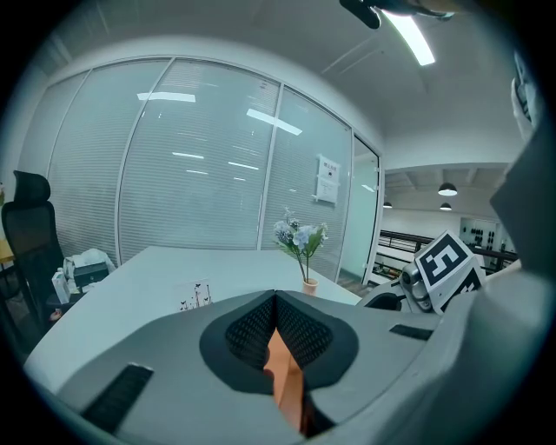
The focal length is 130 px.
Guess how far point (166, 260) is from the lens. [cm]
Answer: 55.5 cm.
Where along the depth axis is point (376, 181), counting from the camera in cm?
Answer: 194.0 cm.
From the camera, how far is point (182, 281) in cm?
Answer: 42.8 cm.
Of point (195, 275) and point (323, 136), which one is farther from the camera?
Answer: Point (323, 136).
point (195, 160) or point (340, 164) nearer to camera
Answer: Point (195, 160).
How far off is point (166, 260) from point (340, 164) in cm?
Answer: 181.5 cm.
